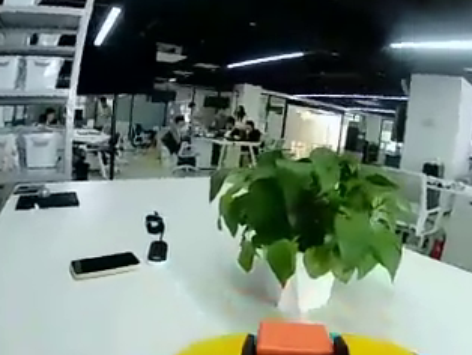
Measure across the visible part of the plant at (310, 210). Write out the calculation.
Real span ≈ 19.0 cm
Opposite edges: (308, 159), (313, 277)
Span in pixels = √((313 - 308)² + (277 - 159)²) = 118 px
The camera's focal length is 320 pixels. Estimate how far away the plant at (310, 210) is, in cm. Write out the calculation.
Depth = focal length × real span / span in pixels = 320 × 19.0 / 118 = 51.5 cm
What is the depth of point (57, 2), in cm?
273.5
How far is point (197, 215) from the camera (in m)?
1.111
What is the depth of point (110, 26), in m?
3.827
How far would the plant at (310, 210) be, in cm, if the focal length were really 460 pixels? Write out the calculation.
Depth = focal length × real span / span in pixels = 460 × 19.0 / 118 = 74.1 cm
